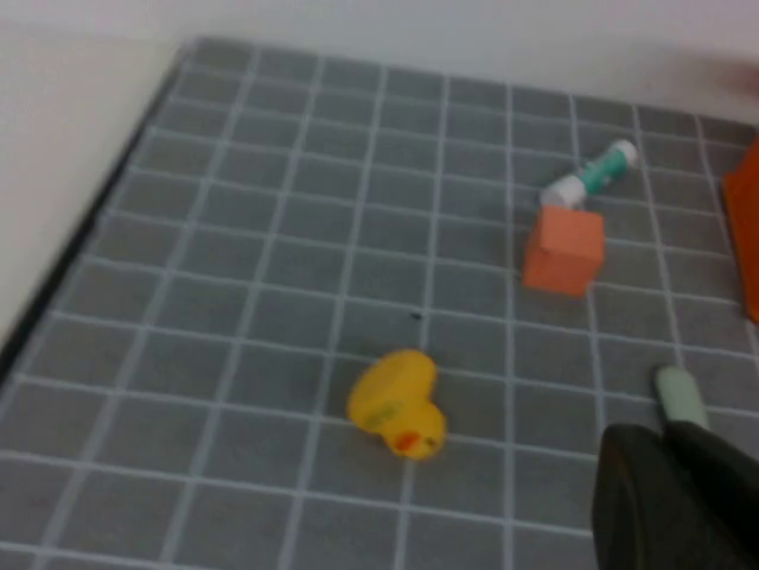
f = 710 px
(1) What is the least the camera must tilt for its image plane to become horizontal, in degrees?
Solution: 42°
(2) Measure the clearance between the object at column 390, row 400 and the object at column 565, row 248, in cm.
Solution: 11.1 cm
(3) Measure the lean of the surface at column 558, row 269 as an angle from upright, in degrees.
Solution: 3°
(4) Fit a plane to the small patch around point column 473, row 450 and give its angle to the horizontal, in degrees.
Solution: 0°
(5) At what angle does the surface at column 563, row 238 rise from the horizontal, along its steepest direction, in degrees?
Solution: 4°
